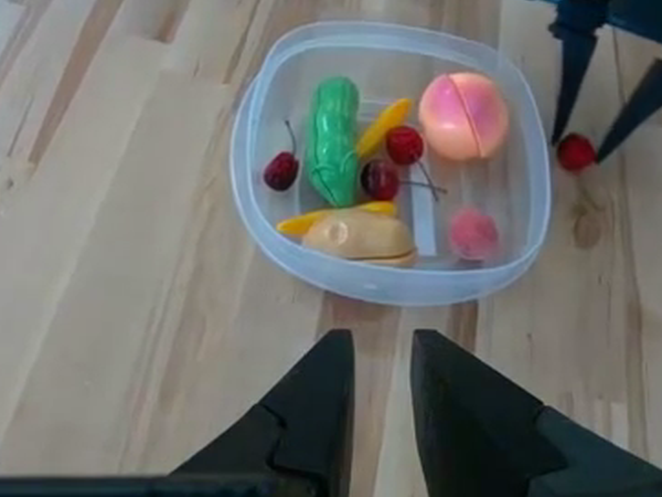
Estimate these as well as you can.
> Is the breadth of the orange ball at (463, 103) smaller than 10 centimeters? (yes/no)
yes
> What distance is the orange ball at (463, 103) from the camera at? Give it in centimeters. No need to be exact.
approx. 34 centimeters
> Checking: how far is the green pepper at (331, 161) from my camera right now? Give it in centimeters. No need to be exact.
approx. 33 centimeters
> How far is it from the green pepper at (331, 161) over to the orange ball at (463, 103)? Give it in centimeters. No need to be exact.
approx. 8 centimeters
